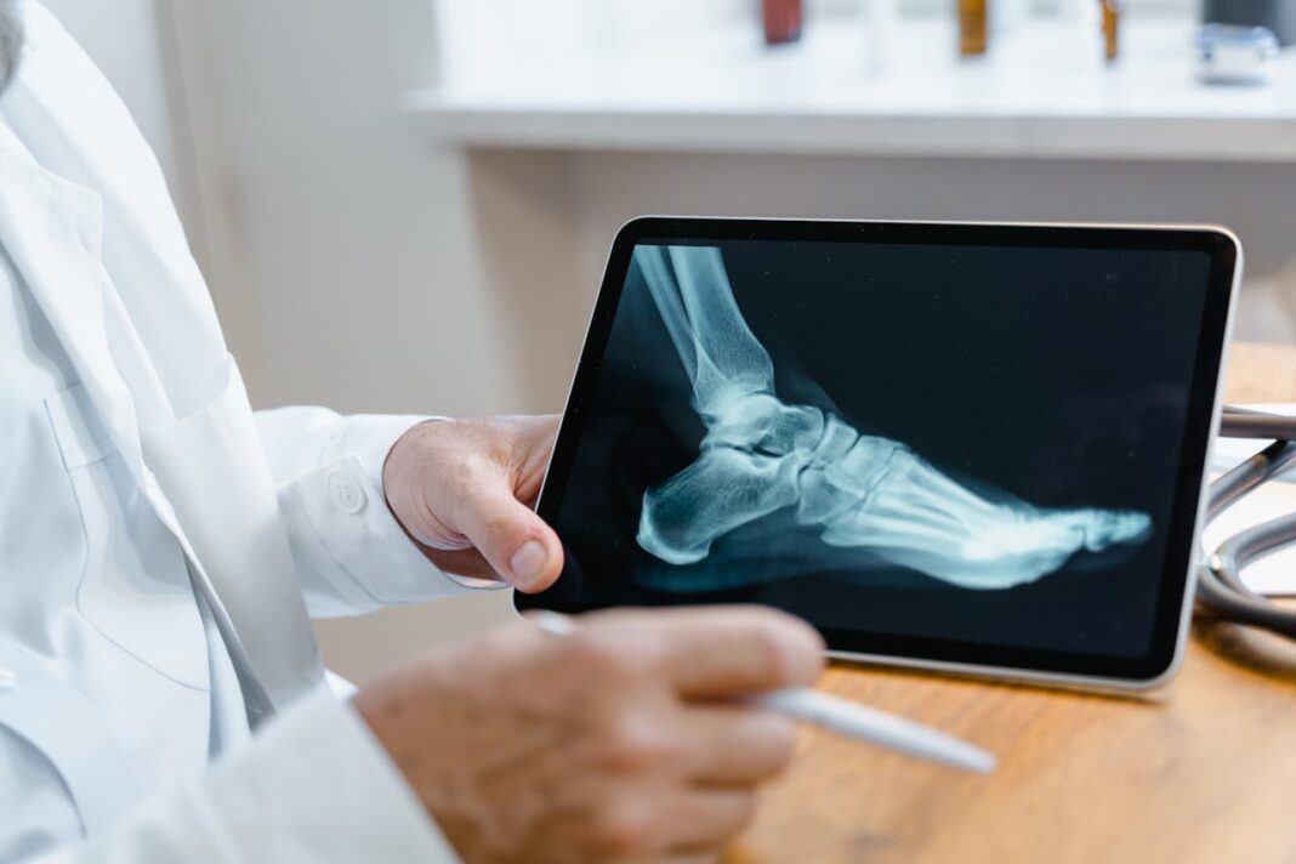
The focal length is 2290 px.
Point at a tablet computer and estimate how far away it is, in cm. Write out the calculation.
Position in the image: (901, 436)
Endpoints: (564, 425), (1206, 445)
Apparent span = √((1206 − 564)² + (445 − 425)²) = 642 px
Real span ≈ 24.4 cm
Depth = focal length × real span / apparent span = 2290 × 24.4 / 642 = 87.0 cm
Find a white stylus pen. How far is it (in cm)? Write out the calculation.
Position in the image: (843, 716)
Endpoints: (529, 615), (995, 763)
Apparent span = √((995 − 529)² + (763 − 615)²) = 489 px
Real span ≈ 15.4 cm
Depth = focal length × real span / apparent span = 2290 × 15.4 / 489 = 72.1 cm
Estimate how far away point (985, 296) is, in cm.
88.0
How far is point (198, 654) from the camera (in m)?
1.04
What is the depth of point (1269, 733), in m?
0.80
